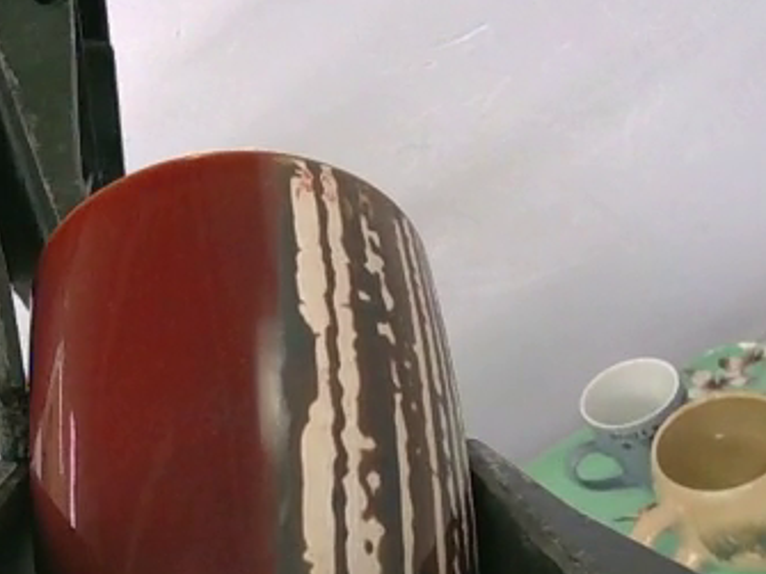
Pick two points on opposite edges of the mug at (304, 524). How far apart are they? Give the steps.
Real size ≈ 5.4 cm
Opposite edges: (38, 545), (471, 511)
Apparent size = √((471 - 38)² + (545 - 511)²) = 434 px
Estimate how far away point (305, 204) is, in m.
0.12
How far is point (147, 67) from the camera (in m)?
0.61
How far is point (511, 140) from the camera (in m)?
0.67
